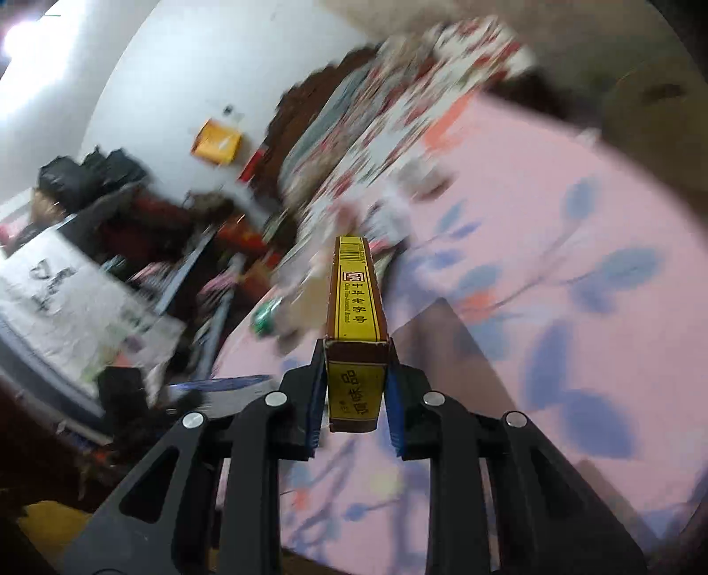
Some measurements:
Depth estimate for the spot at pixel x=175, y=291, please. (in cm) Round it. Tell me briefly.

154 cm, roughly.

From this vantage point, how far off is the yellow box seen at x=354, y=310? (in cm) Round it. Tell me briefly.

Depth: 11 cm.

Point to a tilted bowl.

I can't answer that: there isn't a tilted bowl in the photo.

